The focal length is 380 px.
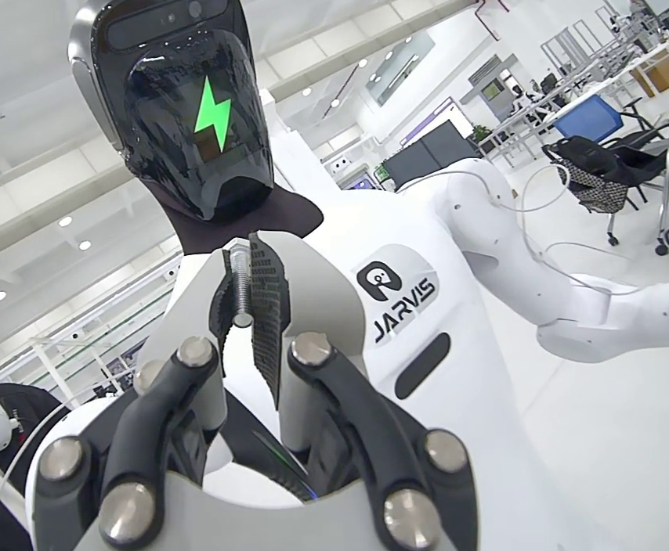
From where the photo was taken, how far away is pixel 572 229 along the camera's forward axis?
3212mm

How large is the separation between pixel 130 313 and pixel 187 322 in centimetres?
615.0

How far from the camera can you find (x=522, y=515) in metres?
0.359

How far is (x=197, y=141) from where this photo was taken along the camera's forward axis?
319 mm

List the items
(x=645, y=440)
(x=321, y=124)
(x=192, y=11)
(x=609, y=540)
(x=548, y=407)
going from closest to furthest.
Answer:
1. (x=192, y=11)
2. (x=609, y=540)
3. (x=645, y=440)
4. (x=548, y=407)
5. (x=321, y=124)

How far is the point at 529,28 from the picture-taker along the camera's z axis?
5.429 metres

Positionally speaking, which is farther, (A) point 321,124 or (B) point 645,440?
(A) point 321,124

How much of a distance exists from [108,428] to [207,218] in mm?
311

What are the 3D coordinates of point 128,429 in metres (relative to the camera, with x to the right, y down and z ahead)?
(-0.039, 0.029, 0.065)

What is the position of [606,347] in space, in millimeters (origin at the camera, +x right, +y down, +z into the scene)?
(358, 97, 544)

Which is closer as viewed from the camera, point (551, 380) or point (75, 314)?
point (551, 380)

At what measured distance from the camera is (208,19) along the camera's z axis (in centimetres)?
28.9

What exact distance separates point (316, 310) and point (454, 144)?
419.4 cm

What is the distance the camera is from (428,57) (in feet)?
19.786

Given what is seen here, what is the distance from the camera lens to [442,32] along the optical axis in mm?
5987

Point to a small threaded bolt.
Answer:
(240,287)

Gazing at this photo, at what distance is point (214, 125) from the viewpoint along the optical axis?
0.323 metres

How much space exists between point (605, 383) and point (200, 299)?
1.967 m
